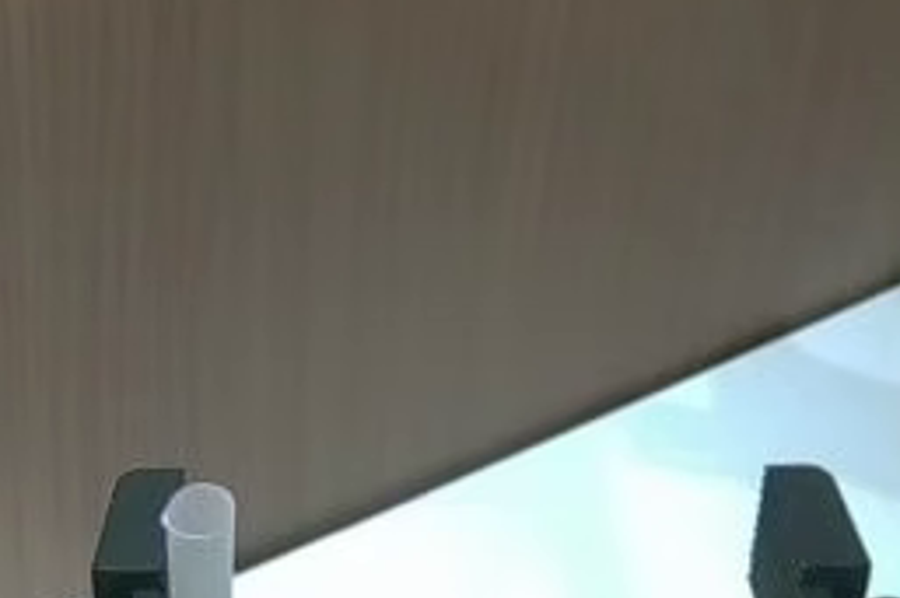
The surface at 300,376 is 5.9 centimetres above the work surface.
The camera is 31.7 centimetres above the work surface.
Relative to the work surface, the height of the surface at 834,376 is 0.0 centimetres.
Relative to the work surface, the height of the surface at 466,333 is 5.4 centimetres.
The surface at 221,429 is 4.9 centimetres above the work surface.
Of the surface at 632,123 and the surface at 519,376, the surface at 632,123 is higher.
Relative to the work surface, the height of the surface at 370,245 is 10.1 centimetres.
